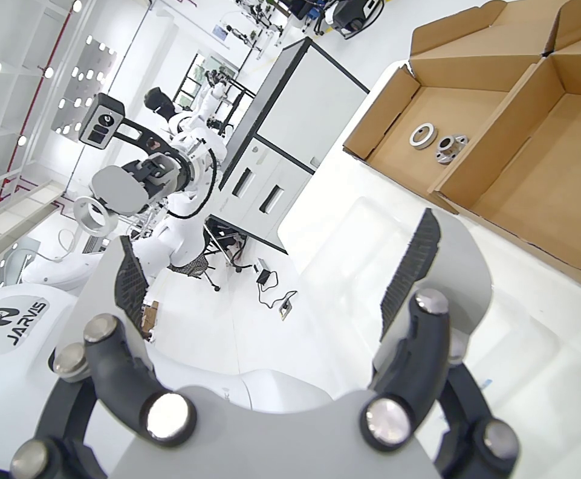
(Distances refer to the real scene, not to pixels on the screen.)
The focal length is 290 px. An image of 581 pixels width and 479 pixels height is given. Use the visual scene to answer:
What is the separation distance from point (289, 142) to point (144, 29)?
14.153 feet

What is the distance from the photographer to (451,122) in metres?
0.508

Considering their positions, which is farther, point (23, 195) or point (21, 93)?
point (23, 195)

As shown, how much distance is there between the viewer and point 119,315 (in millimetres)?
80

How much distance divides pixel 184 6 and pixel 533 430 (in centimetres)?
527.9

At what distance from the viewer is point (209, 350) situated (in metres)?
2.881

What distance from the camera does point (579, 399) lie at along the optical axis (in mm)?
248

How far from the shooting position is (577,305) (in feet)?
0.900

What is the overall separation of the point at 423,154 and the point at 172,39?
15.525ft

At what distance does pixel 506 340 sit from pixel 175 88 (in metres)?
4.996

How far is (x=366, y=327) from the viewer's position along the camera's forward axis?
1.574 ft

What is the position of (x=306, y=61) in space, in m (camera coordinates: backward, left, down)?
(-0.927, -0.044, -0.591)

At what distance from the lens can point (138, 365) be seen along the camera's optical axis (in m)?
0.069

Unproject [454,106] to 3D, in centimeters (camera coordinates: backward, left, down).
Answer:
(-51.7, -29.9, -24.3)

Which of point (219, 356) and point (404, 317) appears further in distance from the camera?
point (219, 356)

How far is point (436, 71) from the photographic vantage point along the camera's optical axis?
0.545 m
